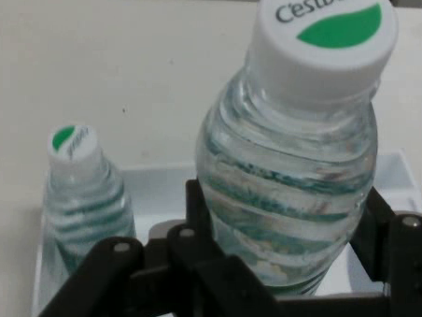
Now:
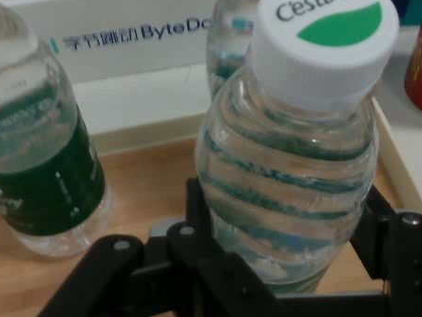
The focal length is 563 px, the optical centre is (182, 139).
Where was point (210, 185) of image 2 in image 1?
moved
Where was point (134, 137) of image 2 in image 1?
out of view
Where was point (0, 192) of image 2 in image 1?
out of view
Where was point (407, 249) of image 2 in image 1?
on the gripper
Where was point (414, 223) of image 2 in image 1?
on the gripper
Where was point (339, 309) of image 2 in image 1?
on the gripper
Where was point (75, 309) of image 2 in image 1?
on the gripper
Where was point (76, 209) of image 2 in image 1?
out of view
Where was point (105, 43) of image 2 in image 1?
out of view
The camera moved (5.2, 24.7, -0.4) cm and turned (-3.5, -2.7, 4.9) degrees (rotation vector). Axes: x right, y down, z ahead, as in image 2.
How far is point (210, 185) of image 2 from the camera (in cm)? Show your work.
In image 1: it moved, so can't triangulate
Depth by eye ~ 16.6 cm
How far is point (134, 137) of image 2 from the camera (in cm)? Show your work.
In image 1: out of view, so can't triangulate
Depth by eye ~ 37.7 cm
